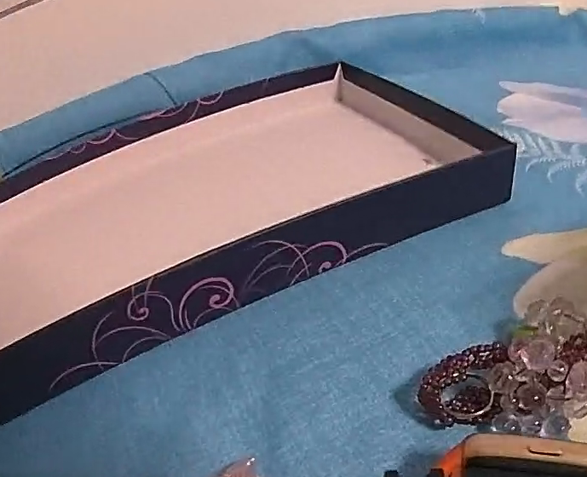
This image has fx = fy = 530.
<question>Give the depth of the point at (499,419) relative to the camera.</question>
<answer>Around 5.6 in.</answer>
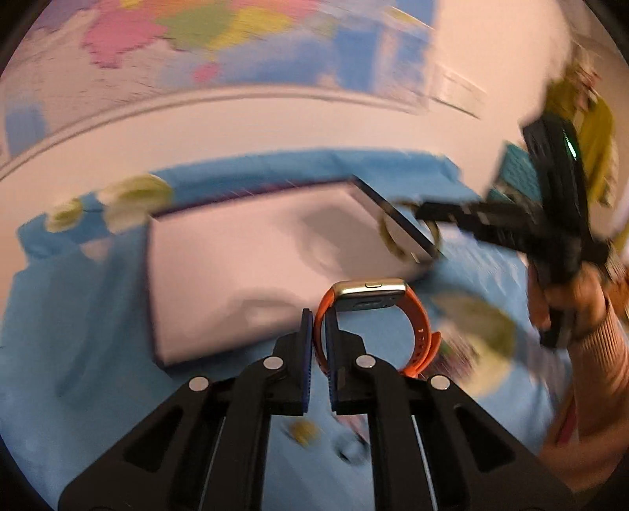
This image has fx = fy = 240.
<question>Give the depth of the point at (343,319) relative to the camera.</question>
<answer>Around 8.5 in.</answer>
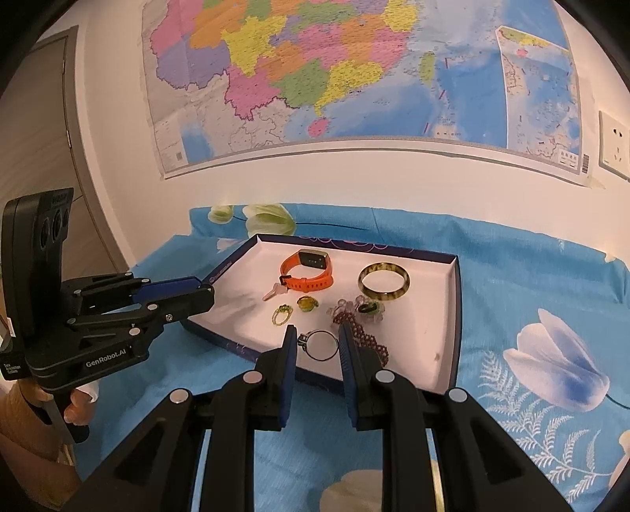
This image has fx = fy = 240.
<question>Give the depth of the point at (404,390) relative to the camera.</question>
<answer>Around 2.7 in.</answer>
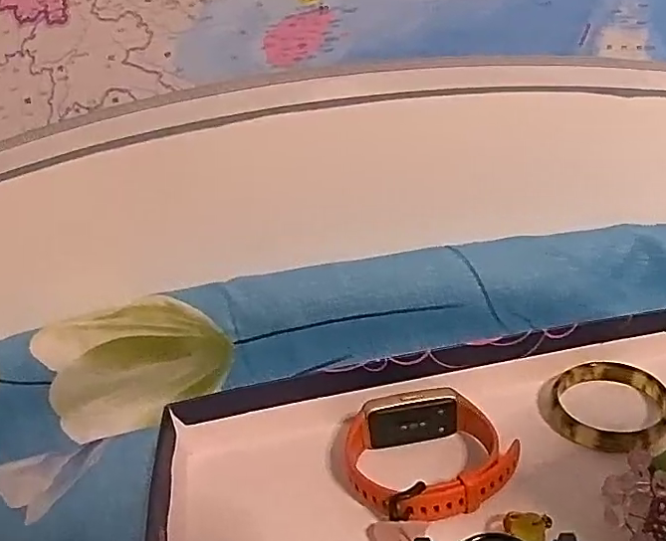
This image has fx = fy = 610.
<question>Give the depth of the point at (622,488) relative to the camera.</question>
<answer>Around 8.3 in.</answer>
